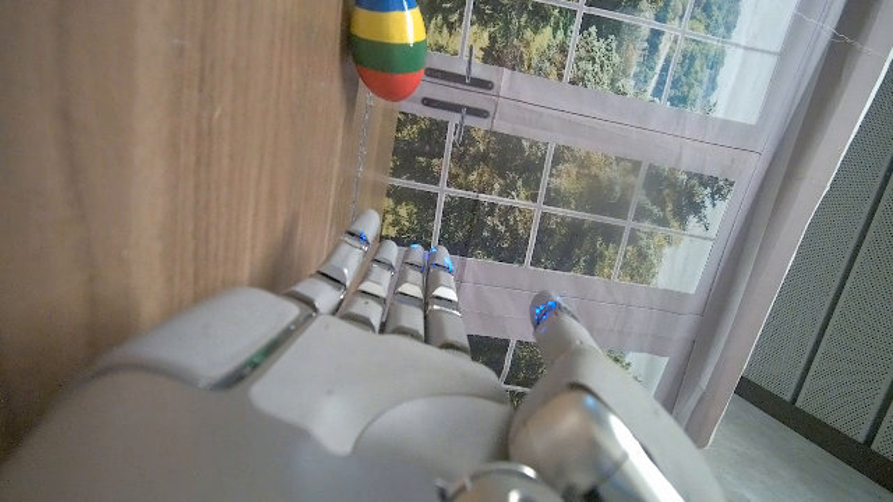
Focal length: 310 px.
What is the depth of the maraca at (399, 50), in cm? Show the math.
True size ~ 5.3 cm
Edge pixels: (352, 50), (426, 50)
Size in pixels = 426 - 352 = 74 px
Depth = focal length * true size / size in pixels = 310 * 5.3 / 74 = 22.2 cm
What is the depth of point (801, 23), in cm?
57.8
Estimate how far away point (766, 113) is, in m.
0.612
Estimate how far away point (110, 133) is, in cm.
7.4
